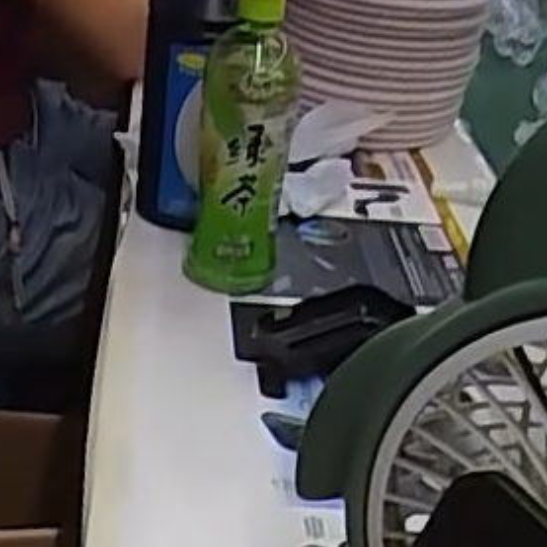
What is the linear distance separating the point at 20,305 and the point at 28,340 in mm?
67

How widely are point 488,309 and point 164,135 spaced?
467 mm

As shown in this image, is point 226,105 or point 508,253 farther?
point 226,105

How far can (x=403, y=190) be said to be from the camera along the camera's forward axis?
94.7 cm

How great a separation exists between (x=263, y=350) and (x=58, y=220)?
0.50 metres

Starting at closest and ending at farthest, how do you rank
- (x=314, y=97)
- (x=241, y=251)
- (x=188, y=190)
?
(x=241, y=251), (x=188, y=190), (x=314, y=97)

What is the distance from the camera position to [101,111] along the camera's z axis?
1307mm

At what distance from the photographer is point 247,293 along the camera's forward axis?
77.3cm

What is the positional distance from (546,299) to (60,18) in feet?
2.79

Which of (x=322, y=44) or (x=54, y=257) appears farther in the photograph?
(x=54, y=257)

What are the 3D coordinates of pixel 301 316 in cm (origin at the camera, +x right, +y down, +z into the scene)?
(1.7, 2.8, 70.4)

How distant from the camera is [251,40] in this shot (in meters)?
0.71

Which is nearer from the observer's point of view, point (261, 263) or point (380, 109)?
point (261, 263)

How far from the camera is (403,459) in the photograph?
410mm

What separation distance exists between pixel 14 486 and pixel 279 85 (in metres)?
0.68

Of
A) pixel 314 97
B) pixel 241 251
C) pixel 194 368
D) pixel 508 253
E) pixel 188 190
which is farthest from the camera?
pixel 314 97

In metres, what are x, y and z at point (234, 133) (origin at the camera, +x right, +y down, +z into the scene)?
(-0.026, -0.090, 0.709)

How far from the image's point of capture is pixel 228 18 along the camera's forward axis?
0.74 m

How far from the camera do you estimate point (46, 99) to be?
1281 millimetres

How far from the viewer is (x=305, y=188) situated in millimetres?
893

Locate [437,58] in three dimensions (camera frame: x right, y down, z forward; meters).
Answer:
(0.147, -0.193, 1.005)

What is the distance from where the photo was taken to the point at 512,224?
37.9 centimetres

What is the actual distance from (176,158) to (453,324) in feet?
1.49
